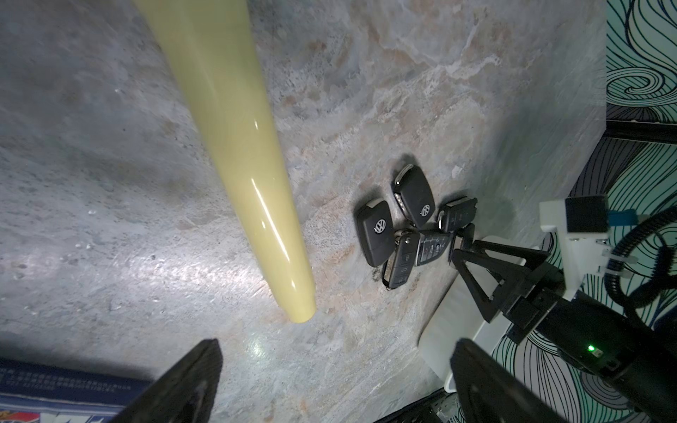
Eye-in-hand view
Which fits the blank to make this false, closer to or farther from: 'the black car key at (412, 191) is ___ the camera than the pale yellow tapered rod at (201, 30)'? Answer in JSON.
Answer: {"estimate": "closer to"}
To hide the pale yellow tapered rod at (201, 30), which half of the photo should you cover, the right or left? Answer in JSON.
Answer: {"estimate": "left"}
Calling sorted(objects, key=lambda o: o.y) on pixel coordinates with y pointing down, which is first, the pale yellow tapered rod at (201, 30) or the black car key at (412, 191)? Answer in JSON.
Answer: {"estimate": "the pale yellow tapered rod"}
With equal real widths, which would appear wider in the image: the black car key at (412, 191) or the pale yellow tapered rod at (201, 30)? Answer in JSON.
Answer: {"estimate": "the pale yellow tapered rod"}
Would a gripper starting at the right edge of the image have more or less risk of hitting the pale yellow tapered rod at (201, 30) than one at the left edge? Answer in JSON.
Answer: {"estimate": "less"}
